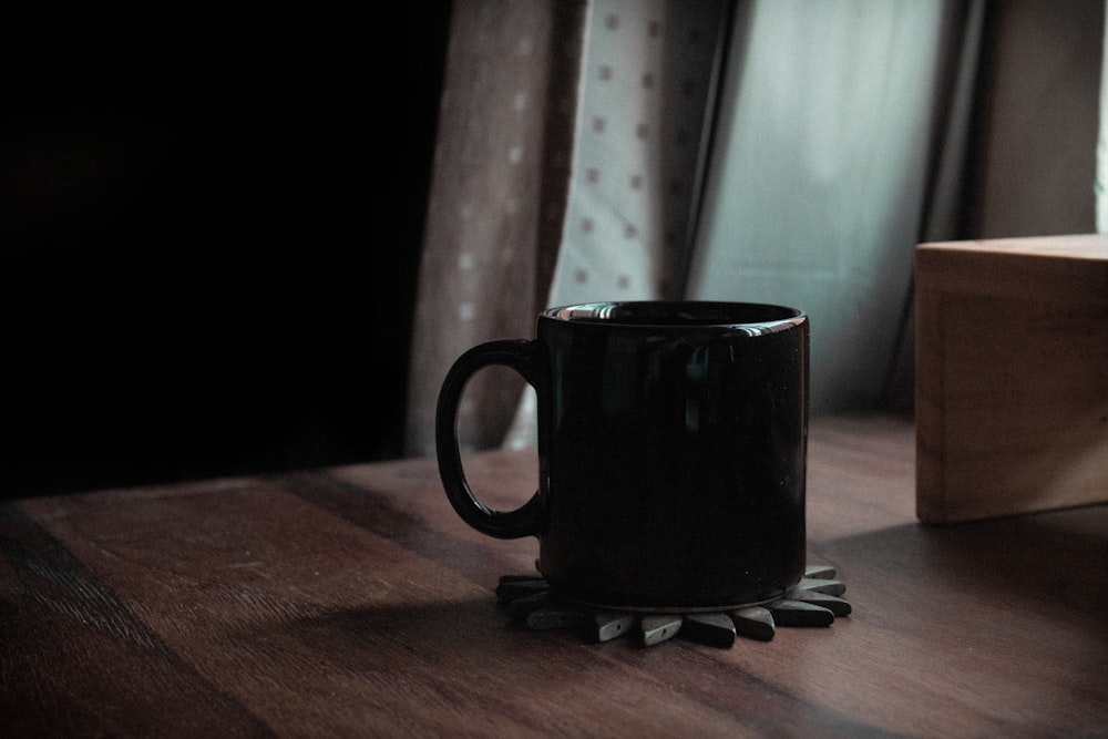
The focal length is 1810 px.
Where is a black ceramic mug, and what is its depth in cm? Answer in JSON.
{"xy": [656, 451], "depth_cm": 54.2}
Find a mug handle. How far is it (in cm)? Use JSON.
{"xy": [452, 452], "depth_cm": 56.9}
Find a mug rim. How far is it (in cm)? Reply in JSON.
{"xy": [677, 307], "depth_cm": 59.1}
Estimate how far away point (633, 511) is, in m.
0.546
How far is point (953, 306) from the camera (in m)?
0.670
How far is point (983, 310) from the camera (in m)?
0.676
